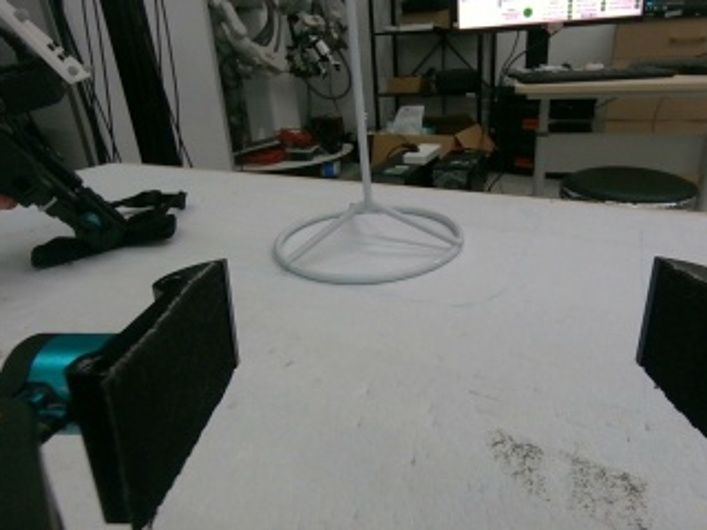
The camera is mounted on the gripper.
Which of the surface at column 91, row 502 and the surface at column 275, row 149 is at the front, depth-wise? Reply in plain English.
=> The closer one is the surface at column 91, row 502.
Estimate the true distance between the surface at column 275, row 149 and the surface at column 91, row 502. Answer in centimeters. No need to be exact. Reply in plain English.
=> Somewhere around 246 centimetres.
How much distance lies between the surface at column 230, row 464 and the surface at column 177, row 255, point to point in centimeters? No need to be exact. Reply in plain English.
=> Roughly 22 centimetres in a straight line.
